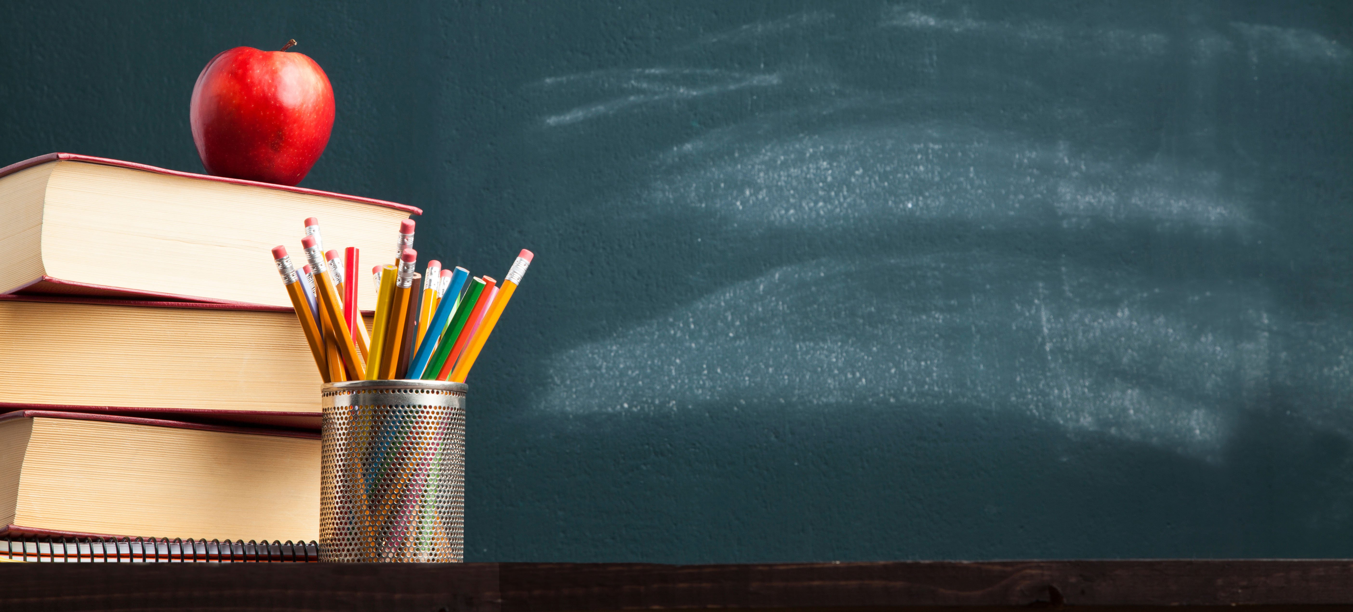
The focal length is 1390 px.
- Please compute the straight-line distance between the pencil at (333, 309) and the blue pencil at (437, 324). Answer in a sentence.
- The distance from the pencil at (333, 309) to the blue pencil at (437, 324) is 5.8 cm.
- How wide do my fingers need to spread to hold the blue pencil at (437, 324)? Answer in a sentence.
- The width across the blue pencil at (437, 324) works out to 0.8 cm.
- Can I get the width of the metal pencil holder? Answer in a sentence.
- For the metal pencil holder, the width is 7.7 cm.
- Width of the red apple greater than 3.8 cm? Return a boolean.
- True
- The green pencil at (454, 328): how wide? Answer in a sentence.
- The breadth of the green pencil at (454, 328) is about 0.8 cm.
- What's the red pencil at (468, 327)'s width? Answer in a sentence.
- To grasp the red pencil at (468, 327), the gripper must open about 0.6 cm.
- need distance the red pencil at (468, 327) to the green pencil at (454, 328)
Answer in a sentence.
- A string stretched from the red pencil at (468, 327) to the green pencil at (454, 328) would measure 1.2 cm.
